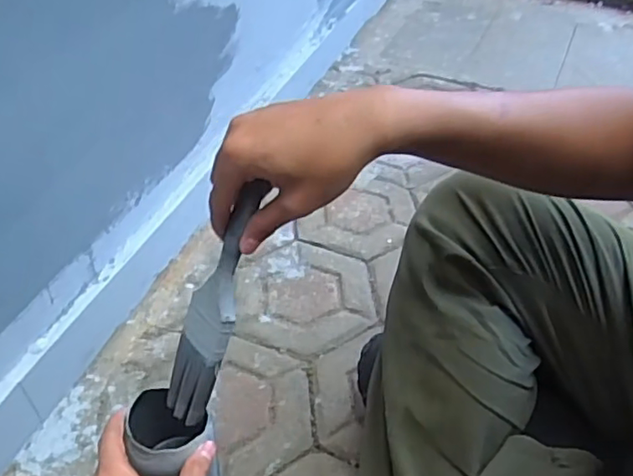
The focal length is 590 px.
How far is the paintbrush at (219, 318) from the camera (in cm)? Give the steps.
Edge pixels: (256, 179), (178, 418)
Actual span across the view ≈ 20.0 cm
Span in the image = √((256 - 178)² + (418 - 179)²) = 251 px
Distance from the camera = focal length × actual span / span in the image = 590 × 20.0 / 251 = 47.0 cm
